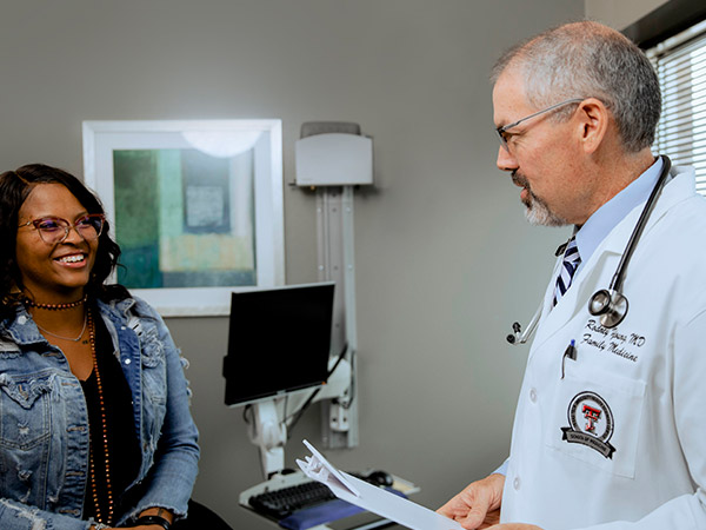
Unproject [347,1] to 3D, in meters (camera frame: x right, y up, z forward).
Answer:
(-0.02, 1.10, 2.89)

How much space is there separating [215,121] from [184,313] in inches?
31.5

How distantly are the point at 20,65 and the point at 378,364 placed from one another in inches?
74.7

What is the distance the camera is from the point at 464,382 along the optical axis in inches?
119

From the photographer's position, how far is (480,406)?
3.03 metres

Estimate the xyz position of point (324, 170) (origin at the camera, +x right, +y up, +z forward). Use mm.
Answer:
(-112, 372, 2733)

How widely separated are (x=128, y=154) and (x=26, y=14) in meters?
0.68

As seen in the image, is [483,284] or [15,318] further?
[483,284]

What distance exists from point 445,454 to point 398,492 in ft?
2.11

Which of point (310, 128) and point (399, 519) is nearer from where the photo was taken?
point (399, 519)

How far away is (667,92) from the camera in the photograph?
265cm

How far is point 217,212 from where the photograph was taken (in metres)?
2.90

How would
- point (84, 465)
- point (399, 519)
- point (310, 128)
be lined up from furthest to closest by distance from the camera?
point (310, 128)
point (84, 465)
point (399, 519)

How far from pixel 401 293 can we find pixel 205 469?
1111mm

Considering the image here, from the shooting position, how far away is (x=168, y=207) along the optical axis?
289 cm

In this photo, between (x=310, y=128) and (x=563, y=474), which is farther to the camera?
(x=310, y=128)

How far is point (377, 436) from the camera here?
3006 mm

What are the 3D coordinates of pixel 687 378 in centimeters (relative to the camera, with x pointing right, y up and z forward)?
(43, -14, 86)

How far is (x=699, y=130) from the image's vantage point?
2435 mm

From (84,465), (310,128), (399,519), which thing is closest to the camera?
(399,519)

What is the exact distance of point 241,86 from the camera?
114 inches

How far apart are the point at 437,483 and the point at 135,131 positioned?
1960 millimetres

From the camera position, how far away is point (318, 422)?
299cm
